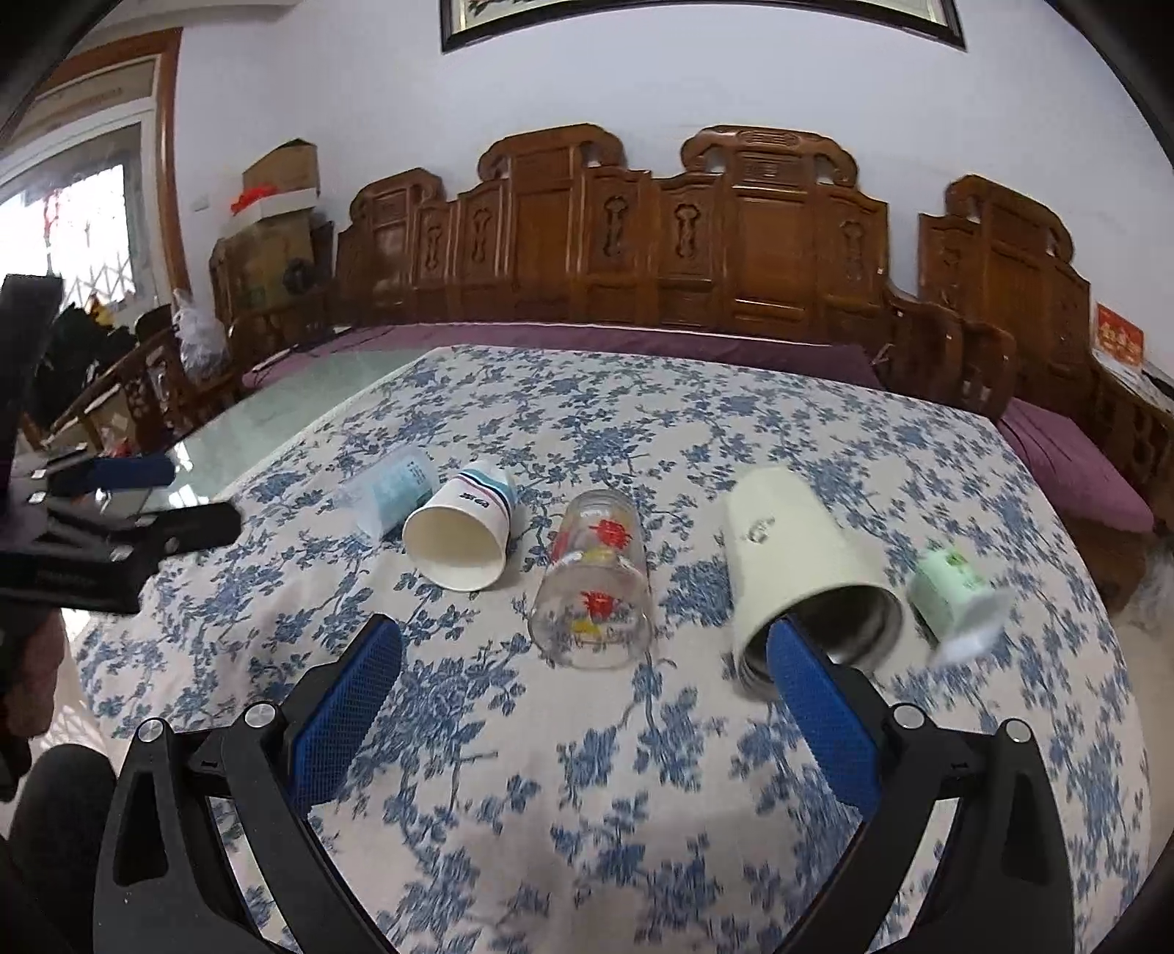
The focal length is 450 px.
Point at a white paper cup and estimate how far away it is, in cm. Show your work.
Position in the image: (458, 534)
Endpoints: (436, 494), (504, 566)
Size in the image = sqrt((504 - 436)^2 + (566 - 494)^2) = 99 px
Physical size ≈ 6.5 cm
Distance from the camera = focal length * physical size / size in the image = 450 * 6.5 / 99 = 29.5 cm
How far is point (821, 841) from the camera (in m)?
0.15
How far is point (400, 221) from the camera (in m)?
1.45
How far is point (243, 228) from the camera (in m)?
1.27
